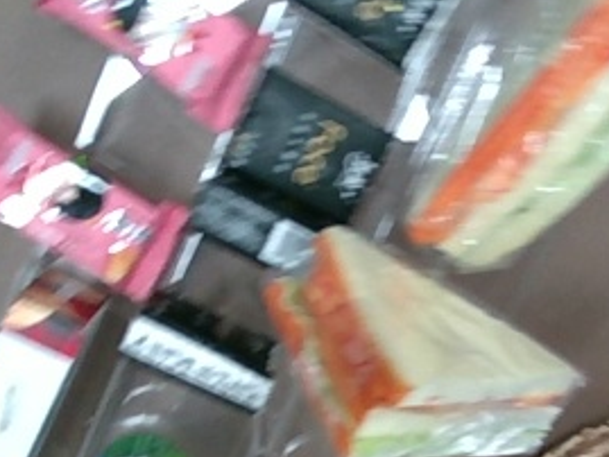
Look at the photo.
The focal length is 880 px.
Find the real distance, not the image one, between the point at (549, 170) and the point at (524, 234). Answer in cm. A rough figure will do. ~4 centimetres.
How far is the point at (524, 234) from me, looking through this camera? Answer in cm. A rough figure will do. ~37 centimetres.
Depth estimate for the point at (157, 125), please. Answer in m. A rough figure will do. ~0.55 metres.
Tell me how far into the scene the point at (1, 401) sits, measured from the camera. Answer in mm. ~453 millimetres.
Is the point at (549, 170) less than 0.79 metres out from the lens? Yes.
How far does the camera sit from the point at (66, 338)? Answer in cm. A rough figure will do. ~45 centimetres.
